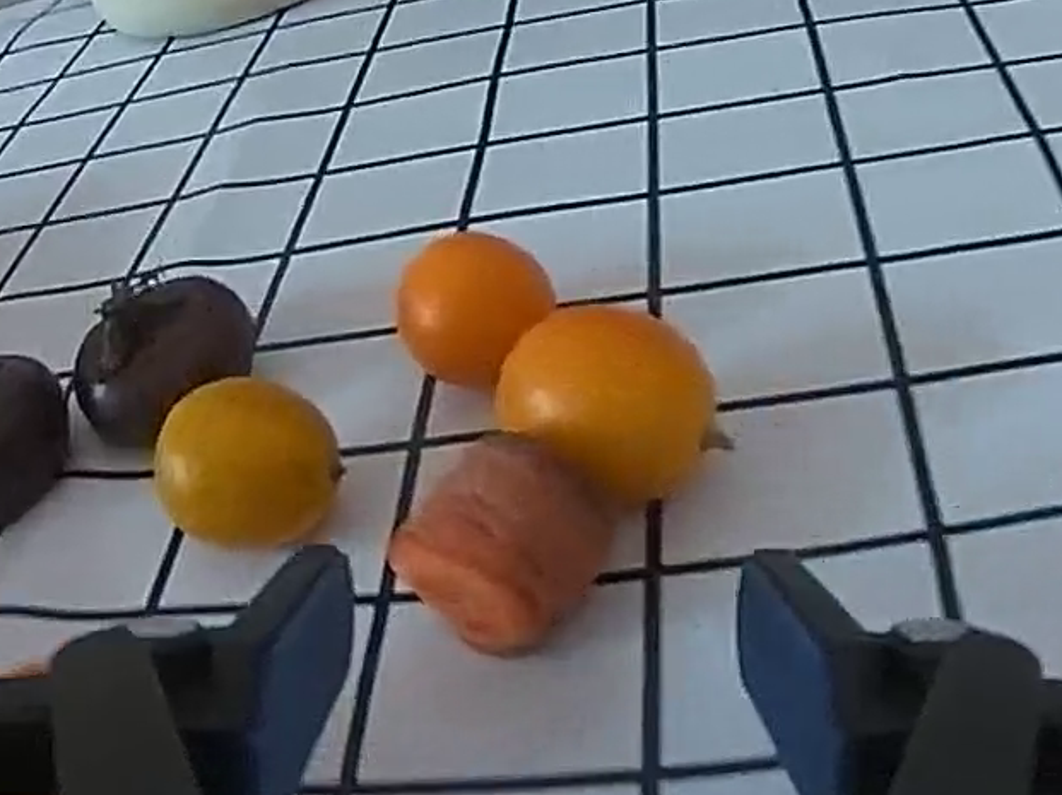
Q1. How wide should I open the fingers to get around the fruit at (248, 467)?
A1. roughly 1.3 in

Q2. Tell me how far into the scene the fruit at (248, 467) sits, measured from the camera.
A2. roughly 8.5 in

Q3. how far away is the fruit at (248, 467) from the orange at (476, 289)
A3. roughly 2.2 in

